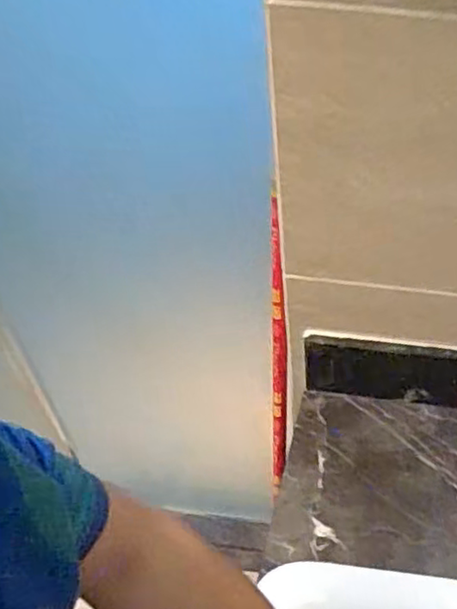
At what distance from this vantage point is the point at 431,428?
2.693 ft

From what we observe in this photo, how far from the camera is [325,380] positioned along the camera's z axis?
0.88 m

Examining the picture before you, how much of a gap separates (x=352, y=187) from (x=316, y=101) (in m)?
0.10

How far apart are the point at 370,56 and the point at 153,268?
512 millimetres

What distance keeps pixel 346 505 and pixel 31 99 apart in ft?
1.96

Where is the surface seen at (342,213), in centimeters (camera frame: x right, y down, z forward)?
(13.2, -9.8, 76.0)

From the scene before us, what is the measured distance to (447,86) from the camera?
632 millimetres

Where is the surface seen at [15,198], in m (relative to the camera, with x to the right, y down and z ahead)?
(-0.267, -0.129, 0.983)

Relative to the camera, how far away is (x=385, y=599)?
59.7 centimetres

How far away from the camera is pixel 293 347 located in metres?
0.87

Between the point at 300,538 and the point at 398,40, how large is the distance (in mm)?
528

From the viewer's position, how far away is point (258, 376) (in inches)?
44.89

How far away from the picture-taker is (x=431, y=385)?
0.83m

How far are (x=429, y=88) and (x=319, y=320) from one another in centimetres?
30.5

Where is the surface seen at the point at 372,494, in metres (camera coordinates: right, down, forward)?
(0.175, 0.232, 0.773)

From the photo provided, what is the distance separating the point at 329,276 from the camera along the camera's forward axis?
79.7 cm

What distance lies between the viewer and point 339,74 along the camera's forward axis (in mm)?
656

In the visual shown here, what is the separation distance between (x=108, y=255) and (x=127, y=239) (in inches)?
1.66
